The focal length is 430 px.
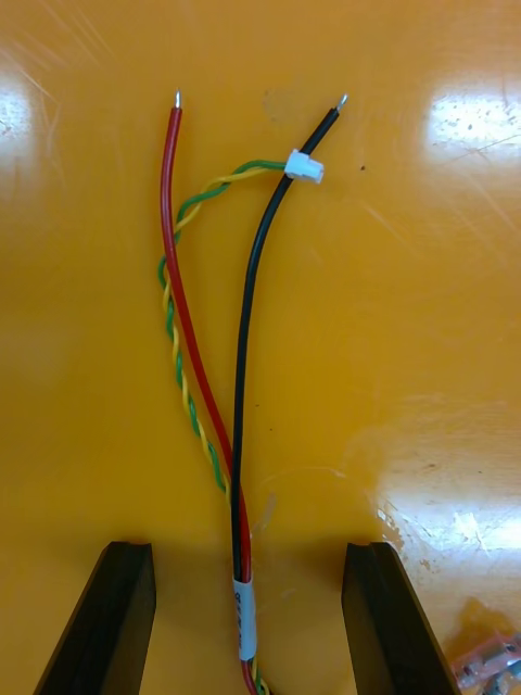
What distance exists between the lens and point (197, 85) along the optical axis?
0.075 m

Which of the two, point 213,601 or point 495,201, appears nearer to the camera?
point 495,201

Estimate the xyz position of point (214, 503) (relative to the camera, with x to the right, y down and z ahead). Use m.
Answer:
(-0.009, 0.036, 0.099)

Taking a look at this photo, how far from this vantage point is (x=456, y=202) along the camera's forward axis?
8.2 cm

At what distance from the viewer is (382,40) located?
0.074 meters

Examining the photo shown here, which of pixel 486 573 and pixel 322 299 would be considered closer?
pixel 322 299

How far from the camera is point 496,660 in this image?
11.1cm

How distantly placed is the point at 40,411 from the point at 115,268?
35 mm

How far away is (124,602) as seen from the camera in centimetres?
8.1

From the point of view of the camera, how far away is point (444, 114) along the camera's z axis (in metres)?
0.078

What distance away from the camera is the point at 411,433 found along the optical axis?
0.314 ft

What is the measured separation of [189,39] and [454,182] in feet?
0.179

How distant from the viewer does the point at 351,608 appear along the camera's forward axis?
94 mm

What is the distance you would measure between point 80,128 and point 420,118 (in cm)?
6.2

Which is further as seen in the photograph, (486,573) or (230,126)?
(486,573)

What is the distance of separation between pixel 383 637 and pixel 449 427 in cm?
4.4

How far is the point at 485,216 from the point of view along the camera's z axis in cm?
8.3

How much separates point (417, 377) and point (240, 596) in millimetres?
67

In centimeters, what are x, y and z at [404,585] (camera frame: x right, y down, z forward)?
(3.1, 4.9, 8.7)

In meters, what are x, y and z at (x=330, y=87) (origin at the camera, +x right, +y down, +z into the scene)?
(0.014, -0.046, 0.076)
